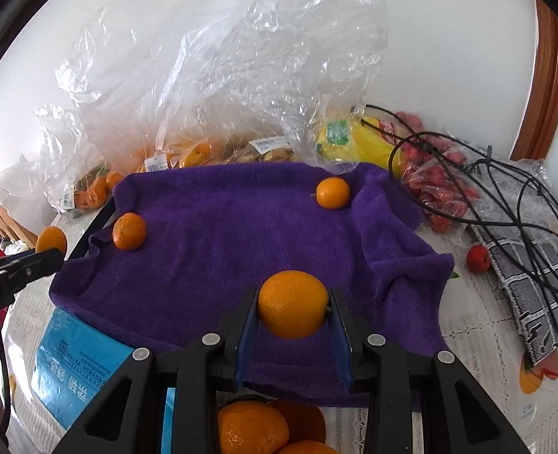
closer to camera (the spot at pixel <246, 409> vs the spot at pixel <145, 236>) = spot at pixel <246, 409>
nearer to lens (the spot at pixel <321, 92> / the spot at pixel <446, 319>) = spot at pixel <446, 319>
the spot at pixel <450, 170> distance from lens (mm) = 202
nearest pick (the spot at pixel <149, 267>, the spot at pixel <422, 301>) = spot at pixel <422, 301>
